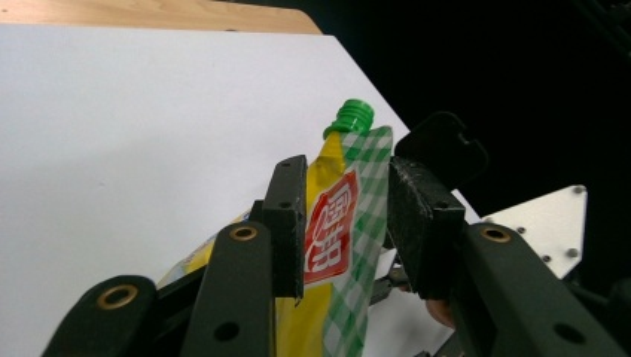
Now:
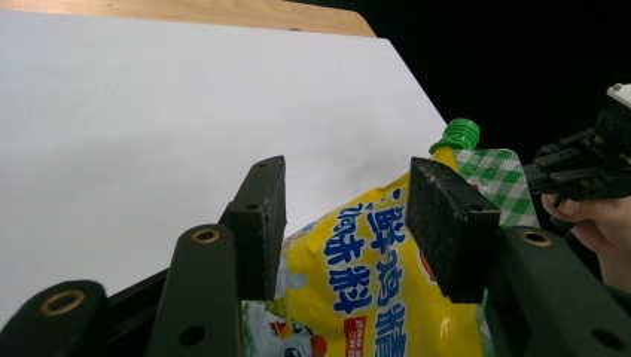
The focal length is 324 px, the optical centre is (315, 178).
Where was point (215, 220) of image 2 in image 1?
[132, 240]
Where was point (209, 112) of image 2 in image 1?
[126, 122]
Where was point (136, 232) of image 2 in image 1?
[28, 263]
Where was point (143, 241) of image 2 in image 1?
[38, 273]
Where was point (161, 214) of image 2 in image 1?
[63, 240]
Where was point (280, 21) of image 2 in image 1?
[215, 22]
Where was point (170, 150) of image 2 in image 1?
[76, 167]
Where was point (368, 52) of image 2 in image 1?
[312, 50]
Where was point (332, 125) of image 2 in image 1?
[273, 127]
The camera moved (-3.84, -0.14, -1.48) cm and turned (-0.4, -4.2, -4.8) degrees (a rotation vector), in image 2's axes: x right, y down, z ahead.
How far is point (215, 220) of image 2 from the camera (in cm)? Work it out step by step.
In image 1: (132, 240)
Lens distortion: small
Corrected for the turn = (132, 240) rotated by (0.4, 4.2, 4.8) degrees = (158, 221)
Shift in x = 158 - 215 = -57 px
Pixels from centre = 158 - 315 = -157 px
Depth = (focal length · move right - pixels from centre · move ahead) / shift = (324 · (-3.84) - (-157) · (-1.48)) / (-57) = (-1244.16 - 232.36) / (-57) = -1476.52 / (-57) = 25.9 cm
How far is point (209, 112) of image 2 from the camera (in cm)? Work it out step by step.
In image 1: (126, 122)
Lens distortion: small
Corrected for the turn = (126, 122) rotated by (0.4, 4.2, 4.8) degrees = (161, 108)
Shift in x = 161 - 209 = -48 px
Pixels from centre = 161 - 315 = -154 px
Depth = (focal length · move right - pixels from centre · move ahead) / shift = (324 · (-3.84) - (-154) · (-1.48)) / (-48) = (-1244.16 - 227.92) / (-48) = -1472.08 / (-48) = 30.7 cm
